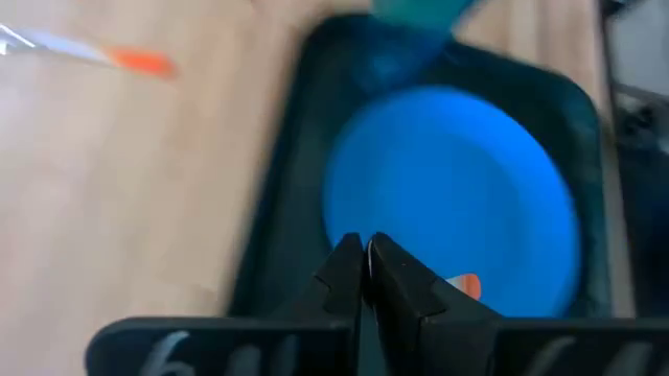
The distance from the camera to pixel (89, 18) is 32 cm.
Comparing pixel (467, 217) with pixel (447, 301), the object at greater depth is pixel (467, 217).
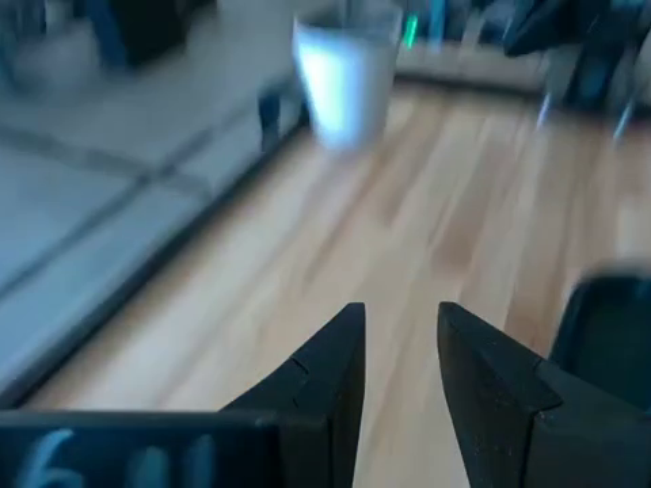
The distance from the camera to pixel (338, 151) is 60 cm.
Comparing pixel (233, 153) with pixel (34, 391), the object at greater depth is pixel (233, 153).
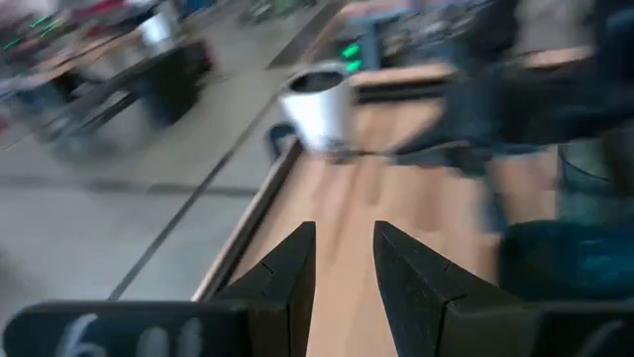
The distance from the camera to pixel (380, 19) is 161 cm.
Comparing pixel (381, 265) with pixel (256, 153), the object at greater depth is pixel (256, 153).
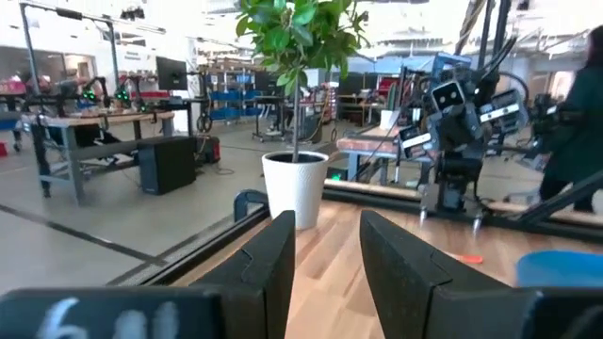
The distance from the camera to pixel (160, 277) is 43 cm.
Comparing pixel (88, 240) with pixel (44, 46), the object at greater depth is pixel (44, 46).
